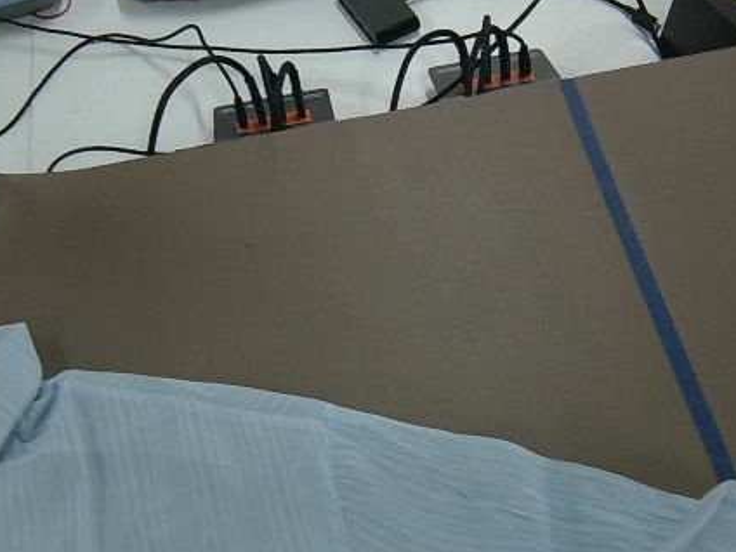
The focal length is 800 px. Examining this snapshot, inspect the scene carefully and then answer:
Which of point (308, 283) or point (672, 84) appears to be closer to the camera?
point (308, 283)

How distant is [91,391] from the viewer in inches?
16.68

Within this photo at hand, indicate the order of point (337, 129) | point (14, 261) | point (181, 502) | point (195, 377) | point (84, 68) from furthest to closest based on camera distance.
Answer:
point (84, 68)
point (337, 129)
point (14, 261)
point (195, 377)
point (181, 502)

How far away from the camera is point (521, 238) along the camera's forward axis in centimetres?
46.3

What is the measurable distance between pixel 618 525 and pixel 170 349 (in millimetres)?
246

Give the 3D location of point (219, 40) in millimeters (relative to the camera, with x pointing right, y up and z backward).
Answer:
(-130, 205, -700)

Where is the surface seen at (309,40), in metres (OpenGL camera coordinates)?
(-0.050, 0.203, -0.695)

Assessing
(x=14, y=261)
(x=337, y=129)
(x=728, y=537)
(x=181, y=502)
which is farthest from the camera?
(x=337, y=129)

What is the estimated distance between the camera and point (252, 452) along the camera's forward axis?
0.405 meters

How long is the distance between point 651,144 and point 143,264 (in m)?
0.312

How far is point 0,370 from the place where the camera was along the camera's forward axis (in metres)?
0.424

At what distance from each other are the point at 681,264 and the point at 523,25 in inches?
12.65

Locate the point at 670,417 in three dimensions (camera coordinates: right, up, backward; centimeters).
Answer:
(15.2, -7.1, -40.6)

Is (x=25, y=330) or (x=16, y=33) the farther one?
(x=16, y=33)

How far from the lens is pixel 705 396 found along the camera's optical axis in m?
0.411

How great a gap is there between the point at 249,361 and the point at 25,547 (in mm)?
143

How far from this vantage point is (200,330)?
444mm

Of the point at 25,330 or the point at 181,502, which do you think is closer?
the point at 181,502

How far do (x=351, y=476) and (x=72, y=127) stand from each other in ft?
1.382

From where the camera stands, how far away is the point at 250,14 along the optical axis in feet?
2.341

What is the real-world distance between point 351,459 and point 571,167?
221 millimetres

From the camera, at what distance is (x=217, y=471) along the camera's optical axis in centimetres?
40.1

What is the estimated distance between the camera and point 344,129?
50.9cm
